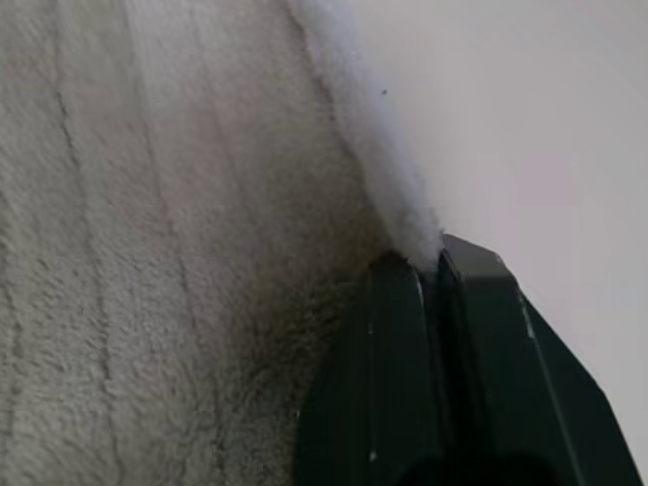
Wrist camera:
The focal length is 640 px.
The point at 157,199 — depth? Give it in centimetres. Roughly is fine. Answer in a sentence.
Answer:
It's about 9 cm away.
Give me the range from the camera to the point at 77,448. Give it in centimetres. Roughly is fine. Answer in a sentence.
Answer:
The point at 77,448 sits about 8 cm away.
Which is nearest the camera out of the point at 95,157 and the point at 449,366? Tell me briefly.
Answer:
The point at 449,366.
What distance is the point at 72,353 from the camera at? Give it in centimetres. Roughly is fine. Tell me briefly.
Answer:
Around 8 cm.
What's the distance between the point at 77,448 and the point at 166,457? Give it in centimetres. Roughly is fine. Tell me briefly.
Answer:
Approximately 1 cm.
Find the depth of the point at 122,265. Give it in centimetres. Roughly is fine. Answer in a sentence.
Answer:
I'd say 8 cm.
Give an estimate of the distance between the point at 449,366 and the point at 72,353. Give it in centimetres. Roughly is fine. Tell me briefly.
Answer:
Around 5 cm.
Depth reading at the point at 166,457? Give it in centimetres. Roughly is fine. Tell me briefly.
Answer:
Depth: 8 cm.
